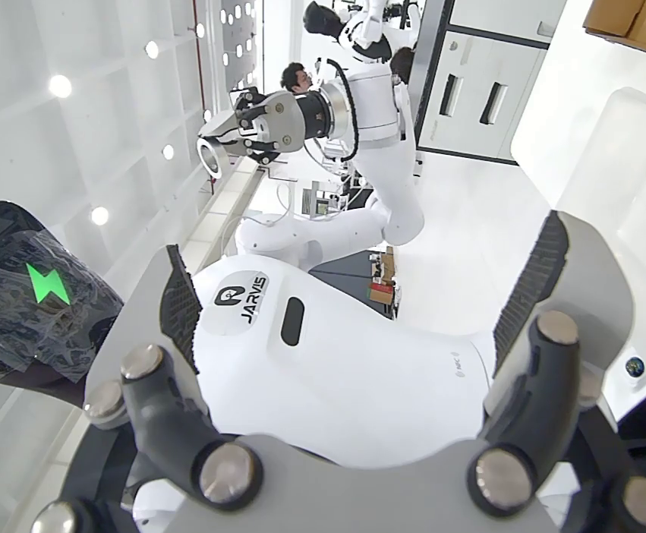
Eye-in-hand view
distance camera the spot at x=449, y=1
Answer in a sentence.
It's about 2.6 ft away.
Does the spot at x=109, y=21 sit beyond the 8.3 ft mark from the camera?
Yes.
Would you say the spot at x=149, y=244 is behind the spot at x=642, y=112, depth-wise, from the camera's view?
Yes.
With the spot at x=479, y=219 as zero, what's the depth of the spot at x=155, y=32? Tell me briefly.
About 5.7 ft.
The spot at x=18, y=92 is how far from the camera? Tell me briefly.
Depth: 10.9 ft.
Give me the direct distance from the spot at x=18, y=92 to the spot at x=642, y=112. Tell me briefly.
Approximately 14.8 ft.
